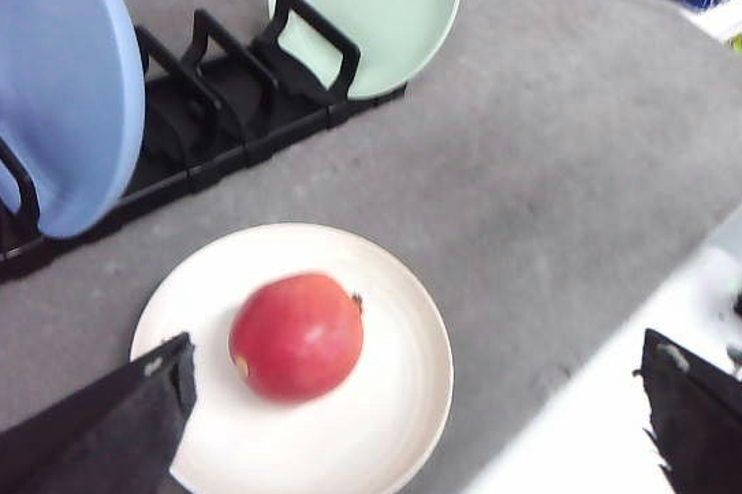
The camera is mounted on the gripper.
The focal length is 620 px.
**Is the horizontal gap from the rack at <202, 100> to the left edge bigger than half the image width? Format: JSON**
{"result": "no"}

**Starting from the centre of the picture, which direction leads away from the rack at <202, 100>, right or left? Format: JSON**
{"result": "right"}

